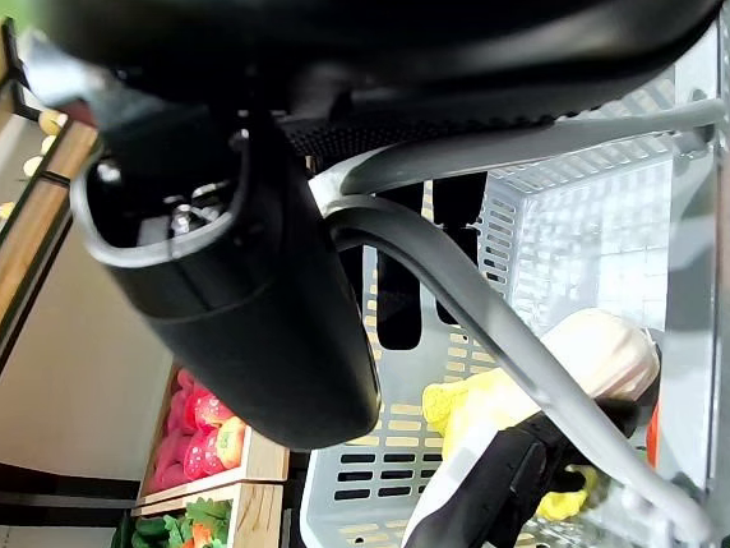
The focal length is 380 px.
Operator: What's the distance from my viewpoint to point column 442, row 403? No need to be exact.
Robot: 13 inches
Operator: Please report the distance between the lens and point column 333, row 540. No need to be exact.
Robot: 11 inches
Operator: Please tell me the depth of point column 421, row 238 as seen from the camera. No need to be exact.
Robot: 3 inches
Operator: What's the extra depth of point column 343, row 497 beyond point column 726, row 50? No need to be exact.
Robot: 5 inches
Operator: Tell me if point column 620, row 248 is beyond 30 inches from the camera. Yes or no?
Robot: no
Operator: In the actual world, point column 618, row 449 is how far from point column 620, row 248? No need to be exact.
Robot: 11 inches
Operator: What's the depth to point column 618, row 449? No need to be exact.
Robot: 4 inches
